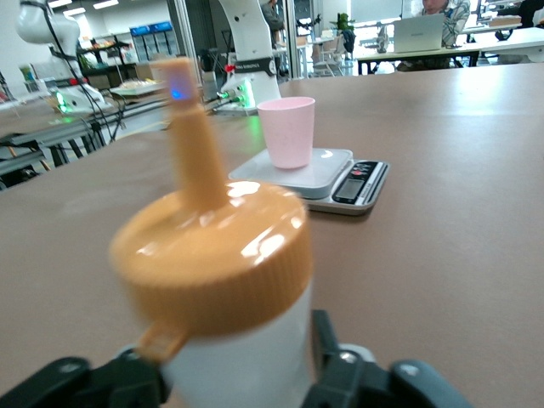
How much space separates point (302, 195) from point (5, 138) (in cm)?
133.9

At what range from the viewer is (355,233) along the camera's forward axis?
358mm

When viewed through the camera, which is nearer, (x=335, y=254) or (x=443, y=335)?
(x=443, y=335)

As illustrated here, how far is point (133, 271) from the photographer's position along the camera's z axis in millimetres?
84

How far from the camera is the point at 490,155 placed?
504 mm

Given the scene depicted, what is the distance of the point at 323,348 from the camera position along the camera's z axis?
120 mm

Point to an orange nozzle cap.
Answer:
(212, 246)

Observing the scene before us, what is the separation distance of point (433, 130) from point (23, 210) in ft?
2.447

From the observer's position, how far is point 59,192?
0.579 m

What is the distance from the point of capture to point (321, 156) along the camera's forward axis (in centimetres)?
48.1

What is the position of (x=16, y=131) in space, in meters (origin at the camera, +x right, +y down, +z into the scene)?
(-1.010, -0.291, 1.278)

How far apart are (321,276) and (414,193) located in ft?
0.664

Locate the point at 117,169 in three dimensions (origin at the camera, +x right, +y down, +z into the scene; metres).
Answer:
(-0.313, -0.072, 0.656)

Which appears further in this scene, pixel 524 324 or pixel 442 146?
pixel 442 146

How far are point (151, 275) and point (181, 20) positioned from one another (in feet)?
6.776

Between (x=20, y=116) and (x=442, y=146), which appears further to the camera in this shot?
(x=20, y=116)

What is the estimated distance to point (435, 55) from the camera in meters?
2.382

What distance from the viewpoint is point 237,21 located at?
935 millimetres
